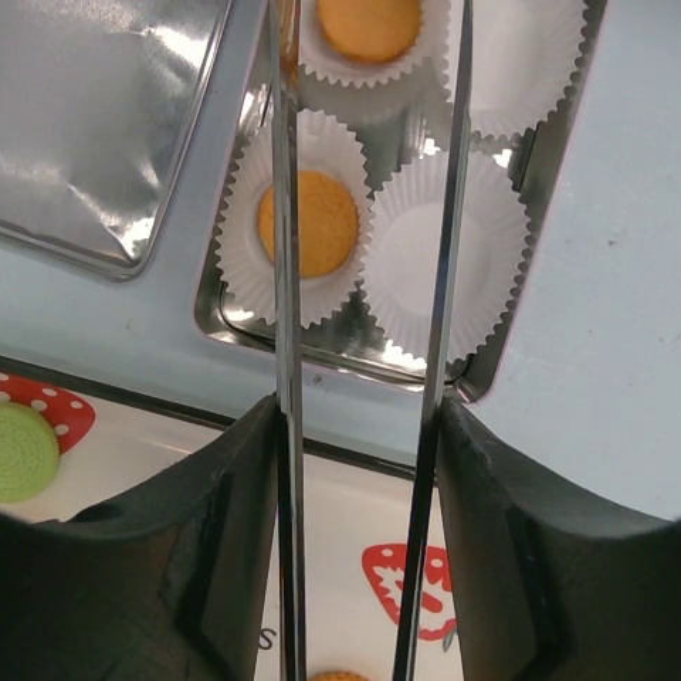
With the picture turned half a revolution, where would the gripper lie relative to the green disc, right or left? Left.
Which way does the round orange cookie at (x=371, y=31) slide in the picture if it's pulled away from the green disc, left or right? Right.
